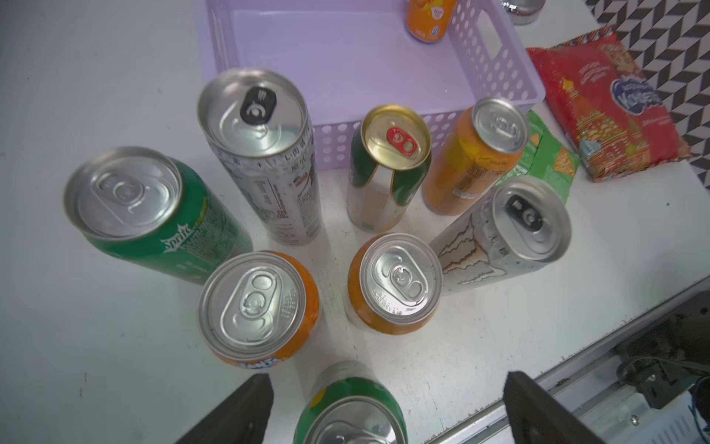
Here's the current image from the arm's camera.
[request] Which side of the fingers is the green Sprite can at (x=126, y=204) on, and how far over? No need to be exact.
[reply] 5 inches left
